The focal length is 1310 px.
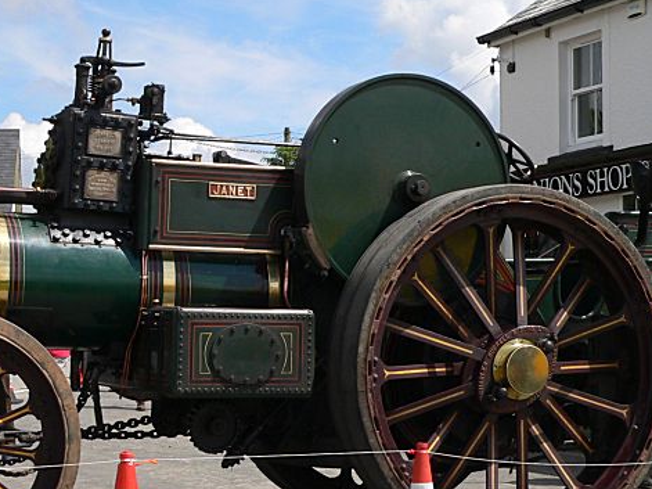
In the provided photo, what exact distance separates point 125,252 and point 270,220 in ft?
2.77

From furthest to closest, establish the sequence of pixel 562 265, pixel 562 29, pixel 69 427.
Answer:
1. pixel 562 29
2. pixel 562 265
3. pixel 69 427

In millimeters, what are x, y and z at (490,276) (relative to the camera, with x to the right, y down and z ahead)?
(917, 177, 7409)

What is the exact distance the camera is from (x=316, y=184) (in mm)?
7213

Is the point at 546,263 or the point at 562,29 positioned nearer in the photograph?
the point at 546,263

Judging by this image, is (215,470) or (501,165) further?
(215,470)

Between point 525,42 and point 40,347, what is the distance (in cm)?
1215

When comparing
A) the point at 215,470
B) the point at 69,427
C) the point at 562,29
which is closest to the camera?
the point at 69,427

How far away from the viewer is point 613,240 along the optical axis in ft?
24.6

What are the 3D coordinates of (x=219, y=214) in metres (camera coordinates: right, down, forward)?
(-0.58, -0.17, 7.16)

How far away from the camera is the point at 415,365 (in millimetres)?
7442

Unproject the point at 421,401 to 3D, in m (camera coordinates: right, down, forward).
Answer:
(0.51, 0.83, 7.07)

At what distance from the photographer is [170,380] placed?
260 inches

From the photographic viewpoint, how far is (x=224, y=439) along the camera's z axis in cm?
727

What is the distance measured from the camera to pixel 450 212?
7024 millimetres

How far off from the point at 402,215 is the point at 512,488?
3.58 m

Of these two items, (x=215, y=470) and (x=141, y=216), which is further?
(x=215, y=470)

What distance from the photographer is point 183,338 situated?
6598mm

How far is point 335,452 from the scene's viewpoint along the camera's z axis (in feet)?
24.3

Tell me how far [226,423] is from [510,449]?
1.68 meters

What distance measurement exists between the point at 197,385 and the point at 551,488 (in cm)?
480

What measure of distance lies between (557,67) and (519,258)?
31.9 ft

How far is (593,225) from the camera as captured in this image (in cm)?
744
